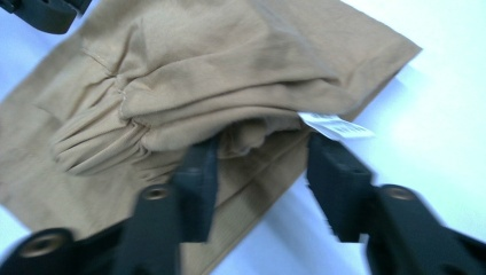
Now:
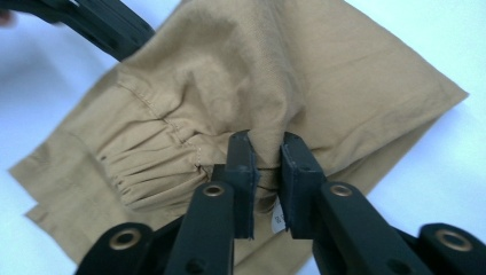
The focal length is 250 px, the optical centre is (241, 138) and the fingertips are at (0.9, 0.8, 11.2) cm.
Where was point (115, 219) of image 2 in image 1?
[75, 187]
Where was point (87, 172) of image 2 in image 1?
[45, 142]
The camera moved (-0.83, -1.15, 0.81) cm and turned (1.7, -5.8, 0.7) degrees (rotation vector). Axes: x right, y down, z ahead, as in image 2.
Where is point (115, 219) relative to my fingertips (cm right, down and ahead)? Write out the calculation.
Same point in image 1: (75, 187)
Lens distortion: small
With the camera's turn undone = (75, 187) rotated by (-1.7, 5.8, -0.7) degrees = (109, 193)
Parallax in y = 193 - 219 = -26 px
Pixels from centre = 193 - 138 = 55 px
Depth = (focal length * move down - pixels from centre * move ahead) / parallax = (250 * (-1.15) - 55 * 0.81) / (-26) = (-287.5 - 44.55) / (-26) = -332.05 / (-26) = 12.8 cm
Right of the camera ~ -6.6 cm
Down from the camera ~ 4.2 cm
Offset = (right, down, depth) - fingertips = (-6.6, 4.2, 12.8) - (0.9, 0.8, 11.2) = (-7.5, 3.4, 1.6) cm
Between the fingers? no
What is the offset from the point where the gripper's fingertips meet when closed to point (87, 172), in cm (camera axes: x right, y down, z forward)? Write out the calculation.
Same point in image 1: (45, 142)
Lens distortion: small
With the camera's turn undone = (45, 142) rotated by (-1.7, 5.8, -0.7) degrees = (83, 151)
Parallax in y = 151 - 172 = -21 px
Pixels from centre = 151 - 138 = 13 px
Depth = (focal length * move down - pixels from centre * move ahead) / parallax = (250 * (-1.15) - 13 * 0.81) / (-21) = (-287.5 - 10.53) / (-21) = -298.03 / (-21) = 14.2 cm
Right of the camera ~ -8.9 cm
Down from the camera ~ 2.0 cm
Offset = (right, down, depth) - fingertips = (-8.9, 2.0, 14.2) - (0.9, 0.8, 11.2) = (-9.8, 1.2, 3.0) cm
Between the fingers? no
